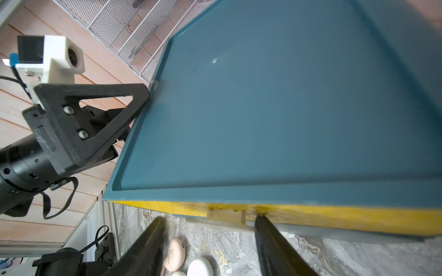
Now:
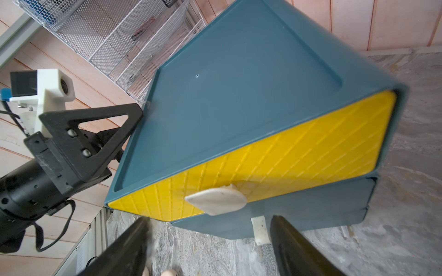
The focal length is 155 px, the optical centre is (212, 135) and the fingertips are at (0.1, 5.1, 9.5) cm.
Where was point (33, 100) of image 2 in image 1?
[39, 69]
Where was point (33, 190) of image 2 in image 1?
[34, 164]
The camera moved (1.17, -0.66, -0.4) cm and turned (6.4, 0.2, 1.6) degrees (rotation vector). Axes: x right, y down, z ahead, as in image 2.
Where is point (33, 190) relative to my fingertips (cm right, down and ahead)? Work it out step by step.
In image 1: (34, 164)
Lens distortion: small
Without the rotation = (34, 164) rotated by (-6.4, -0.2, -1.6) degrees = (29, 188)
Parallax in x = 29 − 33 = -4 px, too small to triangulate
Depth by eye ≈ 14.9 cm
Right of the camera ≈ -17.2 cm
Down from the camera ≈ 5.0 cm
Offset = (right, down, depth) − fingertips = (-17.2, 5.0, 14.9) − (0.1, 5.1, 9.5) = (-17.3, -0.1, 5.4) cm
If I closed now, would that point be between the fingertips? no
